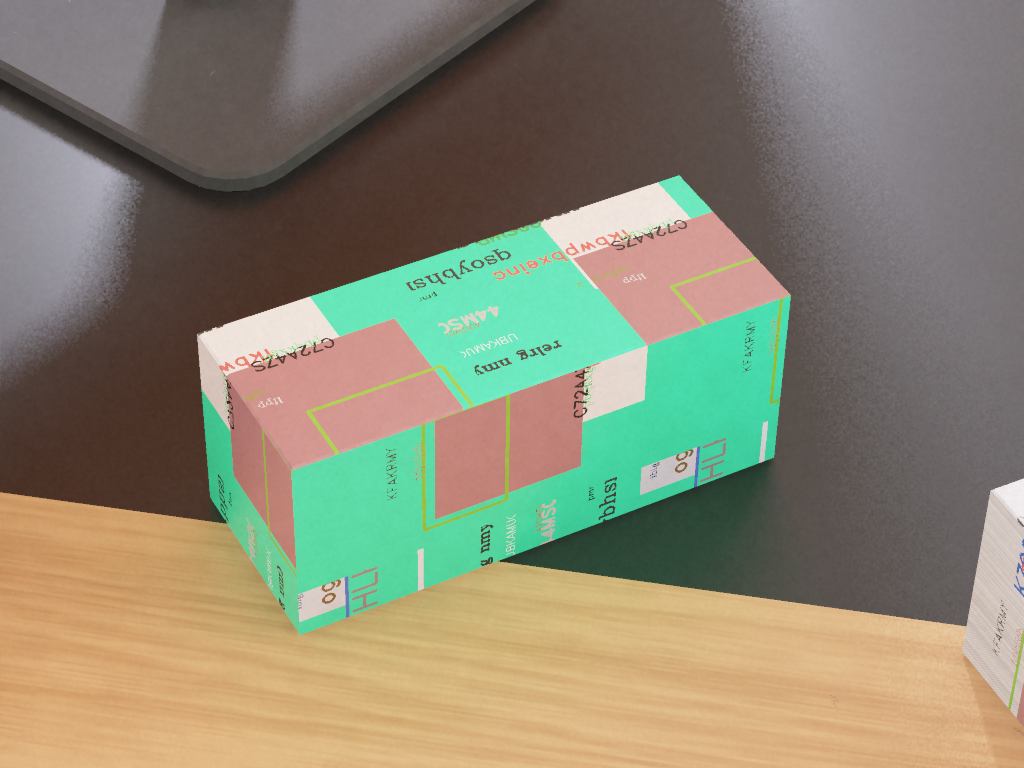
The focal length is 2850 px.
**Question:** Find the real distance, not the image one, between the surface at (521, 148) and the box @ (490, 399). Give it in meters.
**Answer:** 0.243 metres

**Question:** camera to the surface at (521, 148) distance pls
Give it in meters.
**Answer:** 1.128 metres

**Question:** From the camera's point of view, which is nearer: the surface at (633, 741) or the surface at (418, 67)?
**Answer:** The surface at (633, 741)

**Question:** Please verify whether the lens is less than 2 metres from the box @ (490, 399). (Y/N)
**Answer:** Y

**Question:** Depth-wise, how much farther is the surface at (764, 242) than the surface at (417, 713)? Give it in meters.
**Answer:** 0.179 metres

